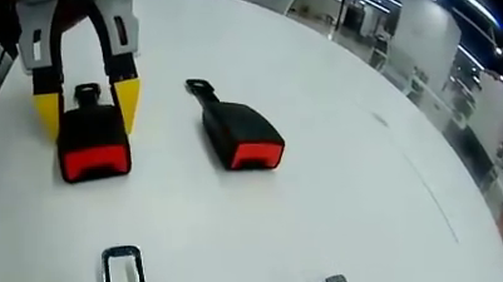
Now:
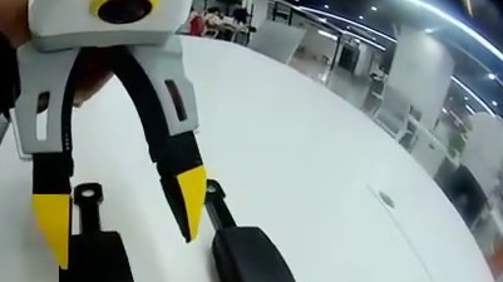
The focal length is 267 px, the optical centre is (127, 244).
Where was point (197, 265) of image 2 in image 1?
[191, 134]
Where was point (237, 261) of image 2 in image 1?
[226, 121]
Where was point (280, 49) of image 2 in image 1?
[276, 1]
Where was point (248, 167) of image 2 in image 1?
[237, 76]
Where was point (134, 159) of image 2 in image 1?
hidden
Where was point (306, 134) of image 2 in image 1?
[296, 62]
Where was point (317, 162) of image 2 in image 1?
[307, 81]
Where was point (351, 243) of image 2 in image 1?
[343, 143]
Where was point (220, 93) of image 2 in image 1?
[211, 28]
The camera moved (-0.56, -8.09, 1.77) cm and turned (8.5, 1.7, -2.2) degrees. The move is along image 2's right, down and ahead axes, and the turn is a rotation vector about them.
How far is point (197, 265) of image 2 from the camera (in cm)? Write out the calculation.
Same point in image 1: (191, 134)
Lens distortion: too large to triangulate
Depth by eye ≈ 22.0 cm
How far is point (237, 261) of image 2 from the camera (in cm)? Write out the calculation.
Same point in image 1: (226, 121)
Lens distortion: too large to triangulate
Depth by eye ≈ 18.8 cm
